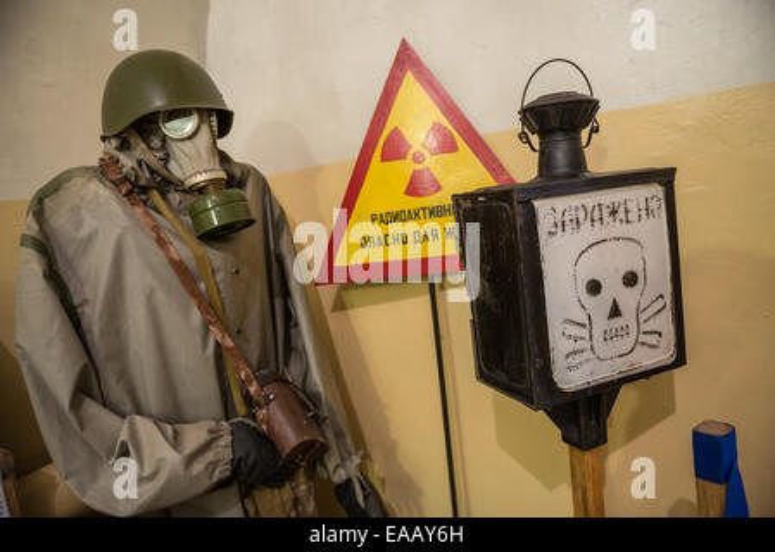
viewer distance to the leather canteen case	1.160 m
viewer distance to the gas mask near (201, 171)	1.214 m
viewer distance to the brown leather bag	1.207 m
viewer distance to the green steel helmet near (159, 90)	1.192 m
